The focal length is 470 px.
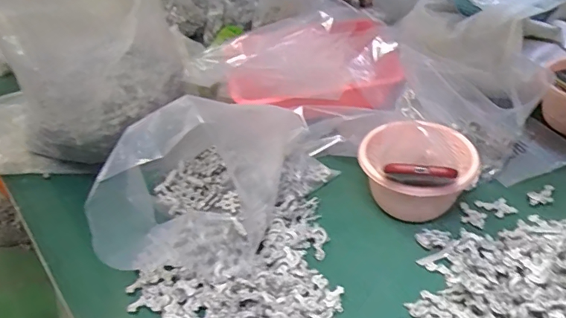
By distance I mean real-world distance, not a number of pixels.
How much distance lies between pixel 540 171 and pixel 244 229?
456 millimetres

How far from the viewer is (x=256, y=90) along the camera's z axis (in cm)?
79.4

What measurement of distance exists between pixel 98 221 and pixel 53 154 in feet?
0.940

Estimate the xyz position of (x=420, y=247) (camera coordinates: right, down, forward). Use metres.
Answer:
(0.176, 0.113, 0.600)

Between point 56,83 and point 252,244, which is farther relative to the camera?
point 56,83

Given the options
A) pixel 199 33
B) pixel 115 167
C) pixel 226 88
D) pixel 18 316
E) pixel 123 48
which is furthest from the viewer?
pixel 18 316

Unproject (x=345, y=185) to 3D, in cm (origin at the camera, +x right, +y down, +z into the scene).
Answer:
(9.4, 3.9, 70.0)

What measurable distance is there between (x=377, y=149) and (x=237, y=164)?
0.198 meters

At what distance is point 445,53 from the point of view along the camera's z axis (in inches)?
33.21

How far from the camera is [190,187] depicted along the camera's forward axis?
0.660 metres

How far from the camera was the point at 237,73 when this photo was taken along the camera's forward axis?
2.409 feet

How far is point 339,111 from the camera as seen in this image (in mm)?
732

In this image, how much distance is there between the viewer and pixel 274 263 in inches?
22.88

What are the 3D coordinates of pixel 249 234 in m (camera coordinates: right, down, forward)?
(-0.041, 0.094, 0.583)

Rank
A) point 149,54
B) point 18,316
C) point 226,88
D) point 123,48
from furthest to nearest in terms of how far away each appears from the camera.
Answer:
point 18,316, point 226,88, point 149,54, point 123,48

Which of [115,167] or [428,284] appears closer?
[115,167]

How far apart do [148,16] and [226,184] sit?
24.2 cm

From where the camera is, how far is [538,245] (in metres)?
0.541

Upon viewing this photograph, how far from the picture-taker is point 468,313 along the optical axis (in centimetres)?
50.4

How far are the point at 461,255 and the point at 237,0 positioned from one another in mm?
802

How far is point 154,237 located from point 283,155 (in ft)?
0.686

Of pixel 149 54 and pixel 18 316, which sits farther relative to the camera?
pixel 18 316

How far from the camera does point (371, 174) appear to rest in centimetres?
60.4
